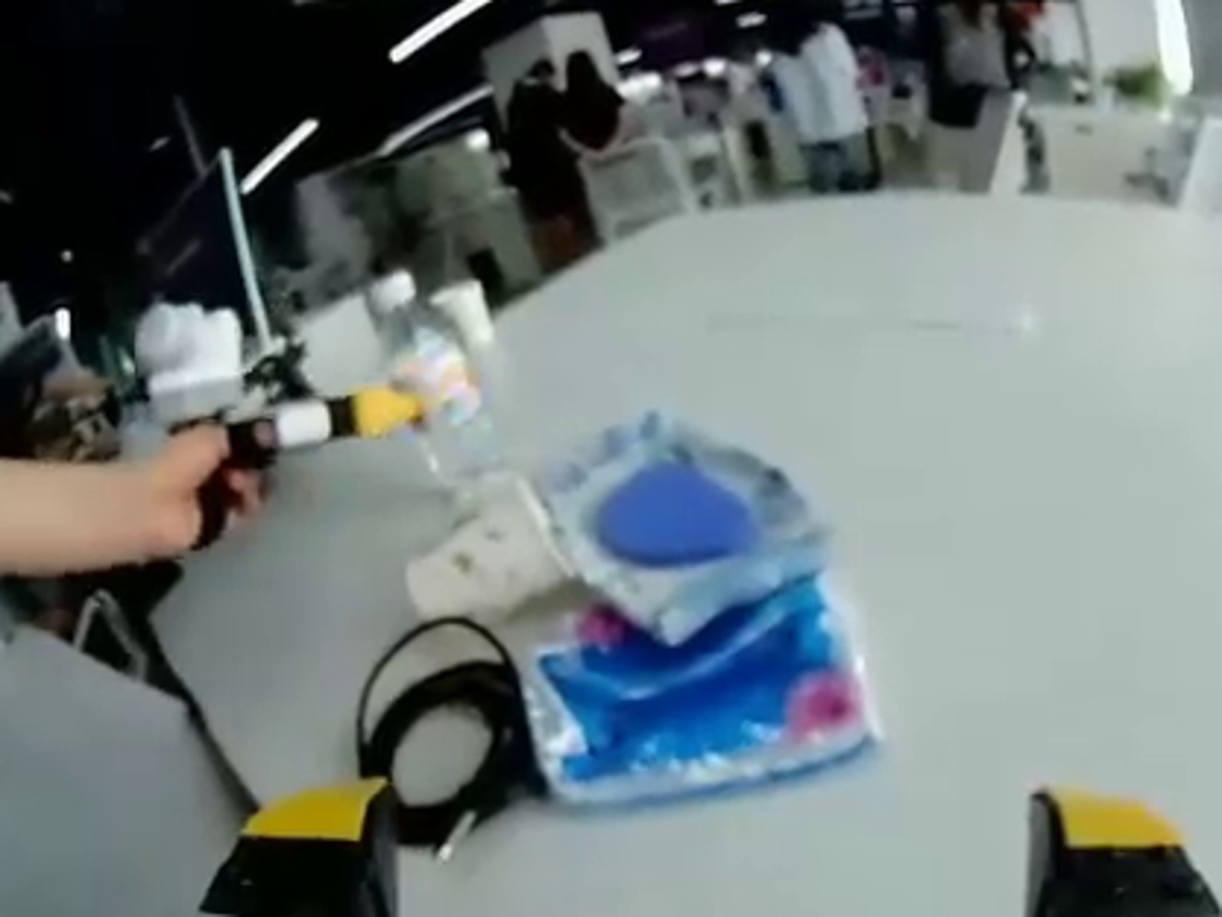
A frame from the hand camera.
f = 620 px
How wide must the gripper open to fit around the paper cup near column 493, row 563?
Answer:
I'd estimate 2 in.
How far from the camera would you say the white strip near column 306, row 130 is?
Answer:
It's roughly 137 in from the lens.
